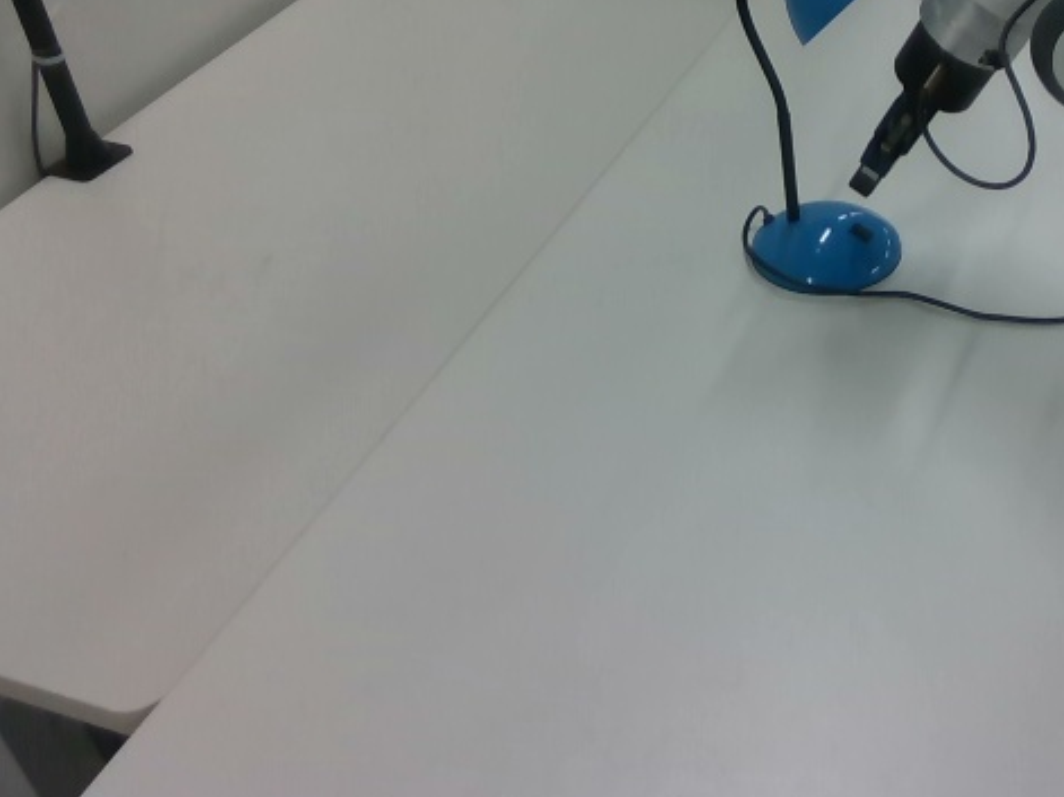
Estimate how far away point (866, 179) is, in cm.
120.7
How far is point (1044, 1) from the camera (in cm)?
104.3
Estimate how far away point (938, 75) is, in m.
1.10
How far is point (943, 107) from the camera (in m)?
1.12
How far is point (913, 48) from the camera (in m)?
1.10
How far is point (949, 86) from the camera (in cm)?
110.0
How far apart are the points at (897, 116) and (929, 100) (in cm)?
3.0
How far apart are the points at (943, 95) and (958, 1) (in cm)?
8.6
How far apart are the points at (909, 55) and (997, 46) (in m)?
0.08
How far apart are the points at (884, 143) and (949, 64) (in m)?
0.08
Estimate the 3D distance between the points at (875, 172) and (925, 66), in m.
0.13
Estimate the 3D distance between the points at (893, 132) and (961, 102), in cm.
5.9
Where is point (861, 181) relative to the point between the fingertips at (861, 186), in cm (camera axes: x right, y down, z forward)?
-0.2, -0.2, -1.7
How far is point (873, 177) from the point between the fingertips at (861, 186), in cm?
2.8
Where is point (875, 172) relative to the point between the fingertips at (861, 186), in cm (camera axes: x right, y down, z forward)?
0.9, -0.9, -3.1
